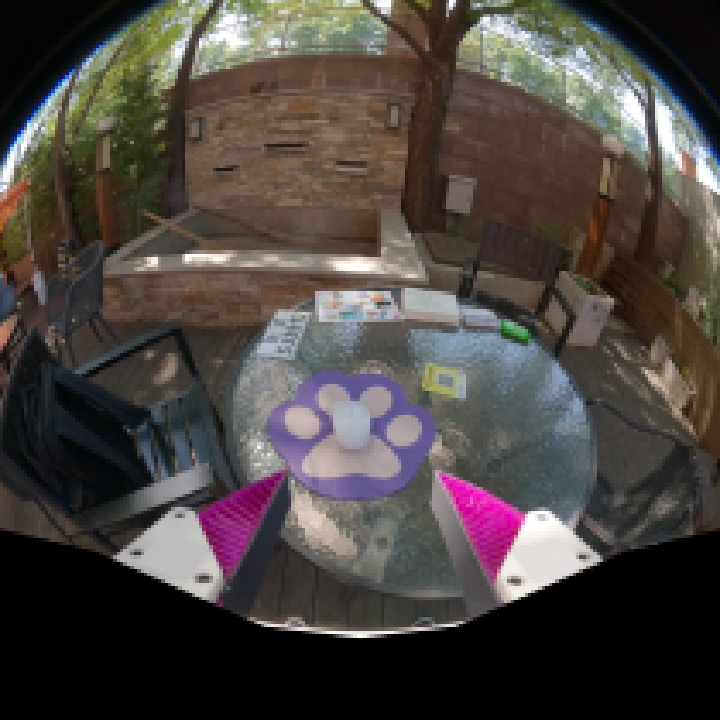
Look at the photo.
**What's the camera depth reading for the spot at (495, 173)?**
9.0 ft.

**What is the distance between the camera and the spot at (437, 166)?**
8.6 ft.

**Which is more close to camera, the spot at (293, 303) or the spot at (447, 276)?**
The spot at (293, 303).

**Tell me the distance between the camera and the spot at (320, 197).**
9.6 ft.

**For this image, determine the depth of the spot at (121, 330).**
5.7 ft.

